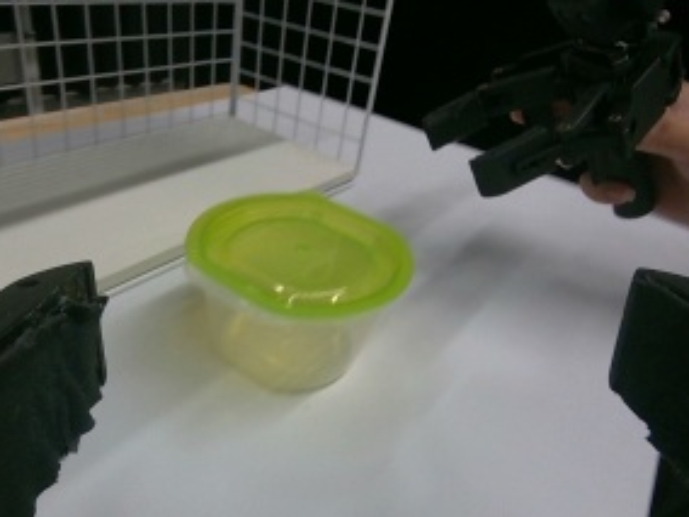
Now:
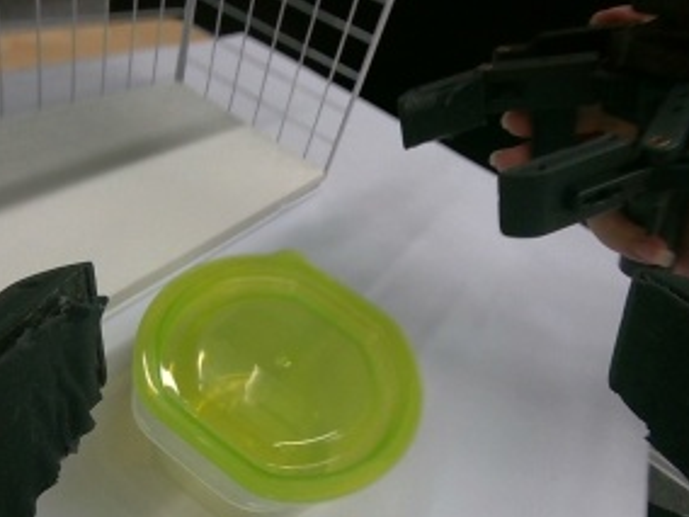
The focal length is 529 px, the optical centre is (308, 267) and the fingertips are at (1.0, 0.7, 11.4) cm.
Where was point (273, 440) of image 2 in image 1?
[291, 293]
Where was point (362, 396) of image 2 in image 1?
[363, 271]
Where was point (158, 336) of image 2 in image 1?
[202, 242]
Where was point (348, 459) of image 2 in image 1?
[350, 297]
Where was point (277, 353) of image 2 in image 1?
[299, 254]
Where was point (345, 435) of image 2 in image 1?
[348, 287]
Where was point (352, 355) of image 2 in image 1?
[358, 252]
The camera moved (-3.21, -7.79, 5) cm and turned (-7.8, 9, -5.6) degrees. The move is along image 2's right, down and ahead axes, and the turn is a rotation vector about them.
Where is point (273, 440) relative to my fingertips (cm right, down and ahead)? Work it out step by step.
In image 1: (291, 293)
Lens distortion: small
Without the rotation = (291, 293) rotated by (7.8, -9, 5.6) degrees = (208, 215)
Parallax in y = 215 − 440 = -225 px
Pixels from centre = 215 − 267 = -52 px
Depth = (focal length × move down − pixels from centre × move ahead) / parallax = (529 × (-7.79) − (-52) × 5) / (-225) = (-4120.91 − (-260)) / (-225) = -3860.91 / (-225) = 17.2 cm
Right of the camera = (x − centre x) × depth / focal length = (273 − 308) × 17.2 / 529 = -1.1 cm
Down from the camera = (y − centre y) × depth / focal length = (440 − 267) × 17.2 / 529 = 5.6 cm
From the fingertips = (right, down, depth) − fingertips = (-1.1, 5.6, 17.2) − (1.0, 0.7, 11.4) = (-2.1, 4.9, 5.8) cm
Would closing now pinch that exact spot? no
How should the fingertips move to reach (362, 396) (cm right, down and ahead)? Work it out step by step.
In image 1: (363, 271)
Lens distortion: small
Without the rotation = (363, 271) rotated by (7.8, -9, 5.6) degrees = (283, 200)
Parallax in y = 200 − 396 = -196 px
Pixels from centre = 200 − 267 = -67 px
Depth = (focal length × move down − pixels from centre × move ahead) / parallax = (529 × (-7.79) − (-67) × 5) / (-196) = (-4120.91 − (-335)) / (-196) = -3785.91 / (-196) = 19.3 cm
Right of the camera = (x − centre x) × depth / focal length = (362 − 308) × 19.3 / 529 = 2.0 cm
Down from the camera = (y − centre y) × depth / focal length = (396 − 267) × 19.3 / 529 = 4.7 cm
From the fingertips = (right, down, depth) − fingertips = (2.0, 4.7, 19.3) − (1.0, 0.7, 11.4) = (1.0, 4.0, 7.9) cm
Would closing now pinch that exact spot? no
